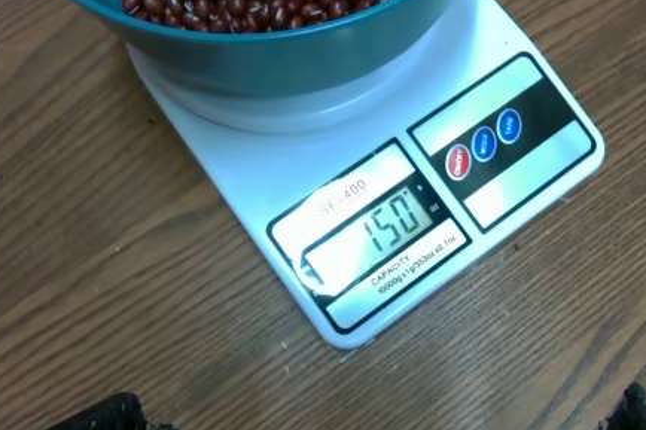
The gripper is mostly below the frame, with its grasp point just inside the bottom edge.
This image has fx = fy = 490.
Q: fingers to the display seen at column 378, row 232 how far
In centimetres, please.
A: I estimate 11.5 cm.
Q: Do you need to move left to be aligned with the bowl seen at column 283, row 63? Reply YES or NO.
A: YES
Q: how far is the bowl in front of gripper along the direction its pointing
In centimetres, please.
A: About 8.2 cm along the axis.
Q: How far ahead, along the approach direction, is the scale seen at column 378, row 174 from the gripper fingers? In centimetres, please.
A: Approximately 12.8 cm.
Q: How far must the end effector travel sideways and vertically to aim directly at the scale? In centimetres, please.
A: Move the gripper 0.2 cm left and 1.1 cm up.
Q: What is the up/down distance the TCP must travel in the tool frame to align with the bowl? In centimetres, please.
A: Go 5.9 cm up.
